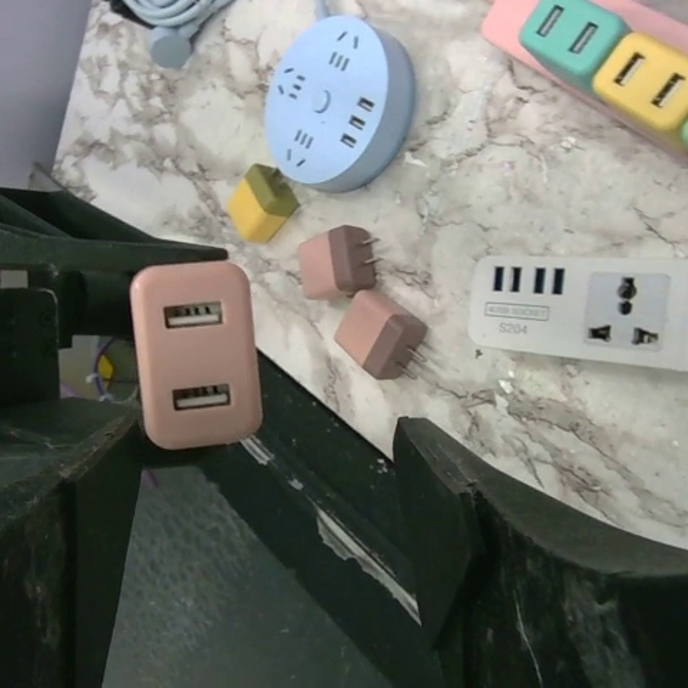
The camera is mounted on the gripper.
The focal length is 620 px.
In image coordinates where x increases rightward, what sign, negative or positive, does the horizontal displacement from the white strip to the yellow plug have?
negative
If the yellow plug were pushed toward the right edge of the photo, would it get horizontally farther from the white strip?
no
